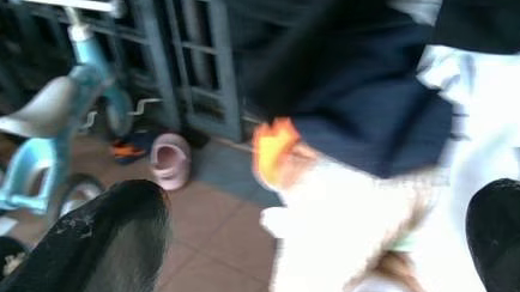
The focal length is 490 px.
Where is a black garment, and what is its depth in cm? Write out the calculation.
Location: (381, 108)
Edges: (352, 165), (416, 25)
Size in pixels = √((416 - 352)² + (165 - 25)²) = 154 px
True size ≈ 6.7 cm
Distance from the camera = focal length · true size / size in pixels = 490 · 6.7 / 154 = 21.3 cm
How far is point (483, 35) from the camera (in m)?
0.17
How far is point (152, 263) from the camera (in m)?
0.09
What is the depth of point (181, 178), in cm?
123.0
